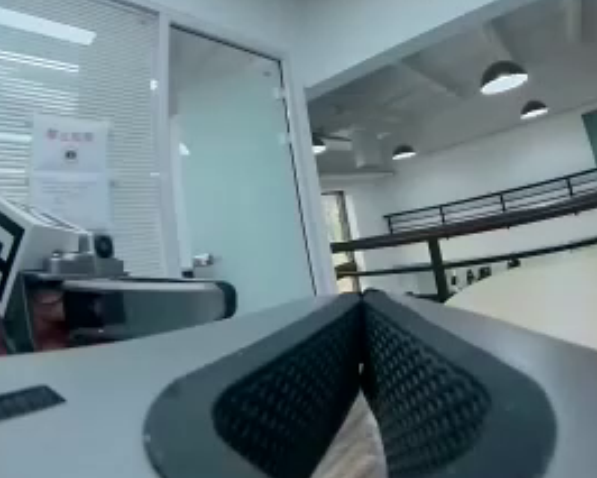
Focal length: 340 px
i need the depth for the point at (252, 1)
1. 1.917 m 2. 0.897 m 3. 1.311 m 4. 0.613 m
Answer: 1.
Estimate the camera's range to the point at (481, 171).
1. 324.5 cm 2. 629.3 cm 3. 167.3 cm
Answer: 2.
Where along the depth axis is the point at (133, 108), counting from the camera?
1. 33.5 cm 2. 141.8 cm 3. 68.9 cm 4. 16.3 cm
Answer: 2.
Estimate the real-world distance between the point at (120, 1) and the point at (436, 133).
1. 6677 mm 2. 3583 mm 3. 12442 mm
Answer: 1.
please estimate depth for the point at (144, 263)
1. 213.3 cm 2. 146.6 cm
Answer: 2.
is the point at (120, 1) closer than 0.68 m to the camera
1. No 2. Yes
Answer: 1.
